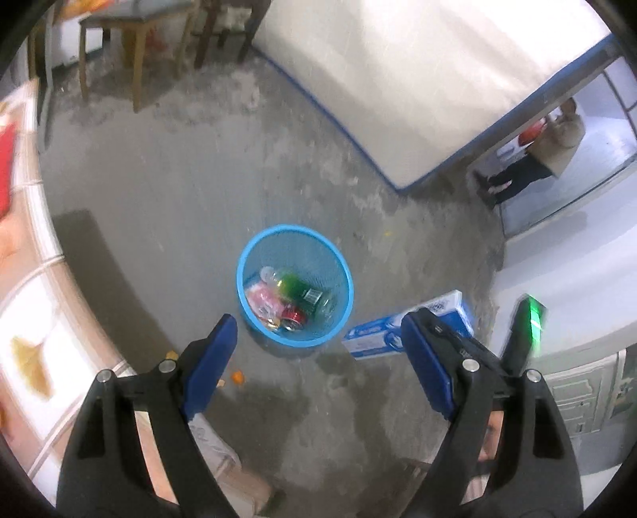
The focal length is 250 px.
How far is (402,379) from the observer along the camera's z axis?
0.772 m

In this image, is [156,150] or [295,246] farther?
[156,150]

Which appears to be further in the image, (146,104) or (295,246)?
(146,104)

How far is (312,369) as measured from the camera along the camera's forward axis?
64.2cm

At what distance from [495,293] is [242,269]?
5.535 ft

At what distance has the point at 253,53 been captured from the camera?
1.100m

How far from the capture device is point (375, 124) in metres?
1.022

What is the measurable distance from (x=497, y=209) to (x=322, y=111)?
2162 mm

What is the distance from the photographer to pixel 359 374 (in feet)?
2.303

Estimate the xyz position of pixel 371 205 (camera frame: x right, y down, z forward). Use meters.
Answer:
(0.219, -0.206, 1.014)

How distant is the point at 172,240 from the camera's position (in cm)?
58.4

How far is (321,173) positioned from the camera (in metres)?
0.945

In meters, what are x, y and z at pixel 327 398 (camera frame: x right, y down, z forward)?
(0.023, 0.421, 0.626)

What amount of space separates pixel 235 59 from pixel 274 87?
34.4cm

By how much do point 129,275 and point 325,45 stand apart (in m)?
1.278

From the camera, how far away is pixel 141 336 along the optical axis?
458 millimetres

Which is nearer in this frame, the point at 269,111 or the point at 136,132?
the point at 136,132
